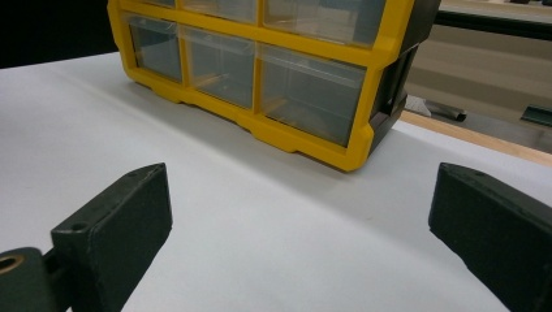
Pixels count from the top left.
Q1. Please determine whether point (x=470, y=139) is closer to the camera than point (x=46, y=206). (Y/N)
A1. N

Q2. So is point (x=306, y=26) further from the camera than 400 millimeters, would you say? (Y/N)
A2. N

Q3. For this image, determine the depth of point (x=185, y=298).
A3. ~169 millimeters

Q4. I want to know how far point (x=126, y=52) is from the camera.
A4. ~423 millimeters

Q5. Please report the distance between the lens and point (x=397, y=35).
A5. ~207 millimeters

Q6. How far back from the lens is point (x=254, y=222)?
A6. ~223 millimeters

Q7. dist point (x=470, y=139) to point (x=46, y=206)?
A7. ~507 millimeters

